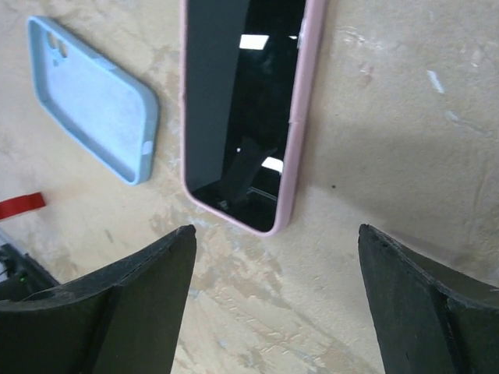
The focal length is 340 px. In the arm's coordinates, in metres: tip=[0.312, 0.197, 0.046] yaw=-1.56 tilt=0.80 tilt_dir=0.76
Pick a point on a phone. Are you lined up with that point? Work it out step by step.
Phone: at (249, 38)
Spot straight below the gripper: (315, 226)
Error right in the picture ~ -0.026 m
Error up in the picture ~ 0.091 m
Picture right, in the arm's axes = (cos(yaw), sin(yaw)) = (cos(-1.56), sin(-1.56)) = (0.011, -1.000)
Picture up, in the arm's axes = (-sin(yaw), cos(yaw)) = (1.000, 0.011)
Move = error right * picture right + error up * picture up = -0.026 * (0.011, -1.000) + 0.091 * (1.000, 0.011) = (0.091, 0.027) m
Goal = tip + move = (0.312, 0.197) + (0.091, 0.027) = (0.403, 0.224) m
Length of the move = sqrt(0.091**2 + 0.027**2) = 0.095 m
Lined up (within 0.02 m)? 0.095 >= 0.02, so no
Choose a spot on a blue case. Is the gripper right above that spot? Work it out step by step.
Blue case: at (102, 105)
Spot straight below the gripper: (315, 226)
Error right in the picture ~ -0.179 m
Error up in the picture ~ 0.062 m
Picture right, in the arm's axes = (cos(yaw), sin(yaw)) = (cos(-1.56), sin(-1.56)) = (0.011, -1.000)
Picture up, in the arm's axes = (-sin(yaw), cos(yaw)) = (1.000, 0.011)
Move = error right * picture right + error up * picture up = -0.179 * (0.011, -1.000) + 0.062 * (1.000, 0.011) = (0.060, 0.180) m
Goal = tip + move = (0.312, 0.197) + (0.060, 0.180) = (0.372, 0.377) m
Length of the move = sqrt(0.060**2 + 0.180**2) = 0.190 m
Lined up (within 0.02 m)? 0.190 >= 0.02, so no
